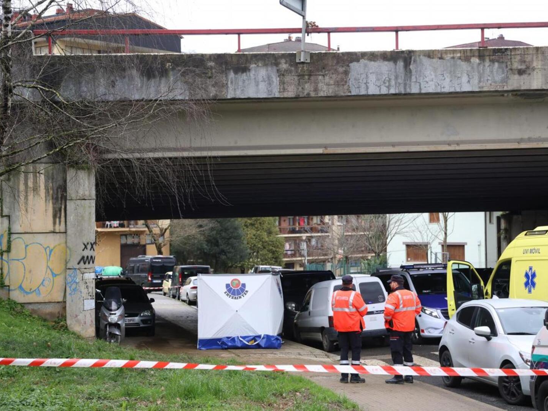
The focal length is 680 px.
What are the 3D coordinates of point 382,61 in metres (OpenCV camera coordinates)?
(2.43, -3.24, 15.16)

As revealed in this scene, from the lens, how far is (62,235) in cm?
1538

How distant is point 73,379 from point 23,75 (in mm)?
5904

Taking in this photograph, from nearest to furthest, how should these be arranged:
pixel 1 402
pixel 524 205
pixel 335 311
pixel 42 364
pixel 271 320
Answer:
pixel 1 402
pixel 42 364
pixel 335 311
pixel 271 320
pixel 524 205

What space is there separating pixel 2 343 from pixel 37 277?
3519 millimetres

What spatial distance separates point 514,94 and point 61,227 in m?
10.8

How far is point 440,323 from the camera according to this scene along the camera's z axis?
57.7ft

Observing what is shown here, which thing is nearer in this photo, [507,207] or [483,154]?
[483,154]

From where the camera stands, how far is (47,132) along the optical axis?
1135 centimetres

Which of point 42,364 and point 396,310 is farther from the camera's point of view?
point 396,310

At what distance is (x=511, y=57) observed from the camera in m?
15.1

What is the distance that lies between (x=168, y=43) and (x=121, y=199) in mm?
7550

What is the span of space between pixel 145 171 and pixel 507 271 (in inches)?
330

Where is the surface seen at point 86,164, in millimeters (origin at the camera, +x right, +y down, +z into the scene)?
(-3950, -870, 14228)

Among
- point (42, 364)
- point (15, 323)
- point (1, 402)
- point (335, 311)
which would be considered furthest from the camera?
point (15, 323)

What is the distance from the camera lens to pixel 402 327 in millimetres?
11234

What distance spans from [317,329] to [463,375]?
839 centimetres

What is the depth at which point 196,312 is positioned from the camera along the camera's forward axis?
3171cm

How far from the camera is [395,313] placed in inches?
442

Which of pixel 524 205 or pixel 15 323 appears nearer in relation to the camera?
pixel 15 323

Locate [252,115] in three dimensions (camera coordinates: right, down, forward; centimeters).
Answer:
(-51, -217, 1631)

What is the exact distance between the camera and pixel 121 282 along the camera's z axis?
2328 centimetres

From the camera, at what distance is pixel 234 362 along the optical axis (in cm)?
1305
